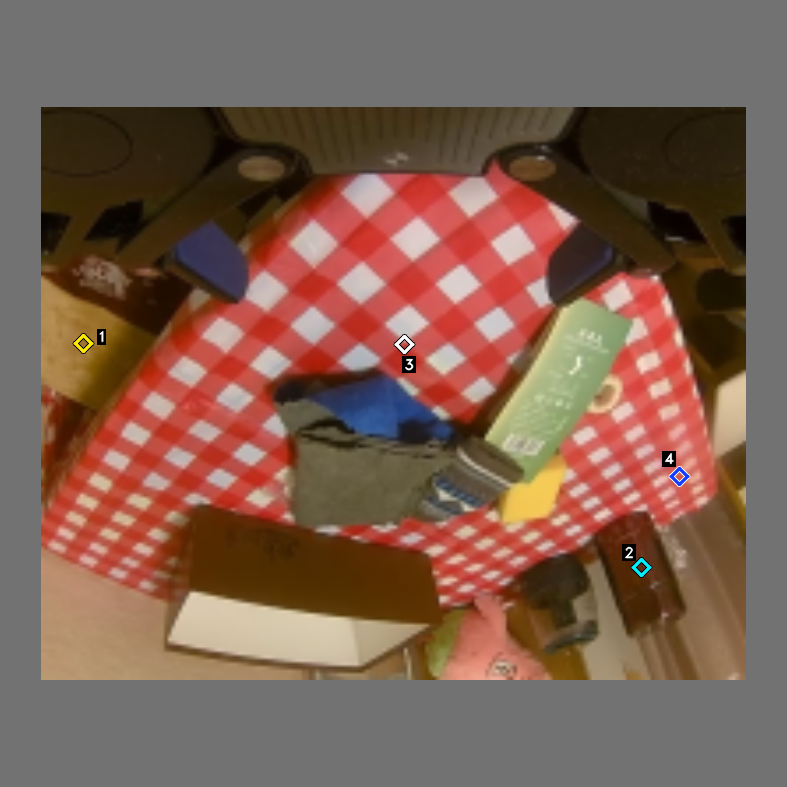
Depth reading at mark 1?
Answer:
Roughly 546 millimeters
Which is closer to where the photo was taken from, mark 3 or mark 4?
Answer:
Mark 3
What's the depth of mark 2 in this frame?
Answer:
Roughly 605 millimeters
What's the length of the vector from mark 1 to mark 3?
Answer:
Roughly 479 millimeters
